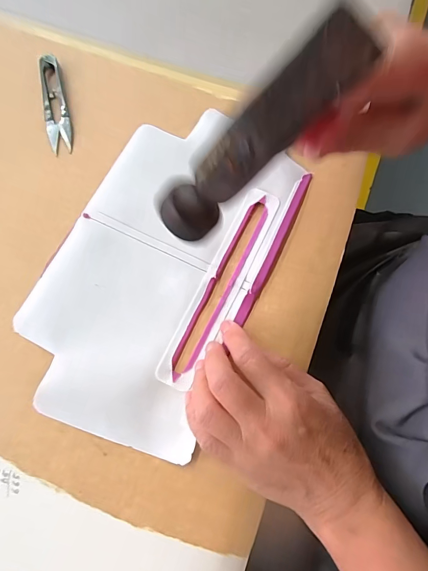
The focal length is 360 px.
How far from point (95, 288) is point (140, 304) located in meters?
0.039

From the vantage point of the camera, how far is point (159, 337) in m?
0.286

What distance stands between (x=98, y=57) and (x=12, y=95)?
91 millimetres

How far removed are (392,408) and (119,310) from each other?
0.215 m

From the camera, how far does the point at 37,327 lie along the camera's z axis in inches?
11.21

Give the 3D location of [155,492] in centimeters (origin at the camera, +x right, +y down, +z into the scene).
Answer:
(-4.1, 14.6, 25.5)

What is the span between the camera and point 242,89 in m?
0.346

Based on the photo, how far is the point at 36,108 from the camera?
0.339 metres

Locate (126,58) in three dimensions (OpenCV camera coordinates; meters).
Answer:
(-0.087, -0.224, 0.357)

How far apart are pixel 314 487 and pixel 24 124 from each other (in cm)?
38.2

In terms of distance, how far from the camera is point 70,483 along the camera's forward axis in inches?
10.06

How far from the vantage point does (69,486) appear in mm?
255

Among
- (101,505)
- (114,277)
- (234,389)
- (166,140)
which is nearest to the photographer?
(234,389)

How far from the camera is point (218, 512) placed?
0.246 meters

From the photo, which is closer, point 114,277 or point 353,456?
point 353,456

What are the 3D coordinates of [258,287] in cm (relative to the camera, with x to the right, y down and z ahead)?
(3.6, 0.1, 29.3)

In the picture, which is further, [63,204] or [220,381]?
[63,204]

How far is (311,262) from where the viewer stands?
0.305m

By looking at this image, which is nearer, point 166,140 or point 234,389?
point 234,389

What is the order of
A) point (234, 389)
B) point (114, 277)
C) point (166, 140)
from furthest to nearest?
point (166, 140)
point (114, 277)
point (234, 389)

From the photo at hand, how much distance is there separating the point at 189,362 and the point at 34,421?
12.0 centimetres

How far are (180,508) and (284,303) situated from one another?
0.551 ft

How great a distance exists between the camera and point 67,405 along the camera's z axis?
271 millimetres
